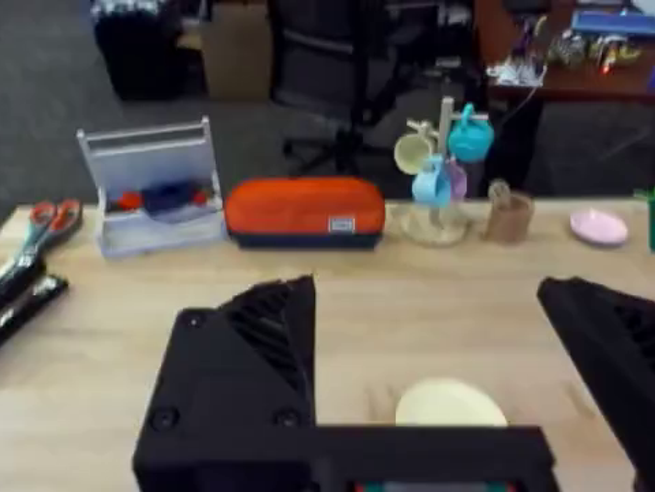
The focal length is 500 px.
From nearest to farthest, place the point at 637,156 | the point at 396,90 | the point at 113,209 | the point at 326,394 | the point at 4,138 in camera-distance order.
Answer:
1. the point at 326,394
2. the point at 113,209
3. the point at 396,90
4. the point at 637,156
5. the point at 4,138

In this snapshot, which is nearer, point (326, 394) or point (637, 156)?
point (326, 394)

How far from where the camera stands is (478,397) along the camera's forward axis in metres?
0.541

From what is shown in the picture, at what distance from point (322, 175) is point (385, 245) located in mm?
1739

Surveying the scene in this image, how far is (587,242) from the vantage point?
75.1 centimetres

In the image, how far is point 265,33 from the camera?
2.898 meters

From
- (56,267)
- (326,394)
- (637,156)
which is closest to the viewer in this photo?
(326,394)

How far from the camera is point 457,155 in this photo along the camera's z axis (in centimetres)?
67.5

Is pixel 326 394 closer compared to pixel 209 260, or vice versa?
pixel 326 394

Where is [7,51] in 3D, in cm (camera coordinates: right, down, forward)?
(-260.0, -157.9, 398.8)

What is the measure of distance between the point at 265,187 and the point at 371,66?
1475mm

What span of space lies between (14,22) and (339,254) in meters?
5.315

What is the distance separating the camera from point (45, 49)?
4016mm

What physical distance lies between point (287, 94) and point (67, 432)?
1895 millimetres

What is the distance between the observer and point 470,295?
0.666 metres

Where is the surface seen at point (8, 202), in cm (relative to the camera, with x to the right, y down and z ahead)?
(-152.3, -20.5, 234.0)

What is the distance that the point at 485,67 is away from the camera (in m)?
1.564

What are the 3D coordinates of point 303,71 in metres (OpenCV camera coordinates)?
(-0.101, -0.736, 2.109)

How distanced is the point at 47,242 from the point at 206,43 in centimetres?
258.7

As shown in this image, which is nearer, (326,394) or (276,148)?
(326,394)

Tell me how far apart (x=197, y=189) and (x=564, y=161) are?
2310 millimetres

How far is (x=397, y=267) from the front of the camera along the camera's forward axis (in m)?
0.708

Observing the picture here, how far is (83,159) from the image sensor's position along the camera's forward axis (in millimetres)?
2664
